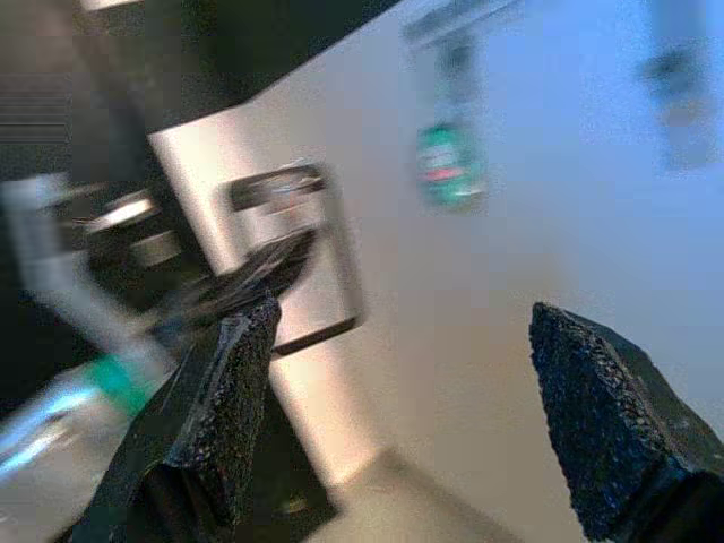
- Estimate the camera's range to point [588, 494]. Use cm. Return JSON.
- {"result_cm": 8.2}
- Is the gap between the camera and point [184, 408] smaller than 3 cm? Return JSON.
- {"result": false}
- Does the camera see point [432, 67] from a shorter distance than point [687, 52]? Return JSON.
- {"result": false}
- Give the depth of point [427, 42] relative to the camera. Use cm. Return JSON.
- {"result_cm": 46.8}
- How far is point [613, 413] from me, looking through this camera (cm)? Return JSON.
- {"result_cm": 7.7}
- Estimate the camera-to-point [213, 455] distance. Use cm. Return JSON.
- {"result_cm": 7.2}
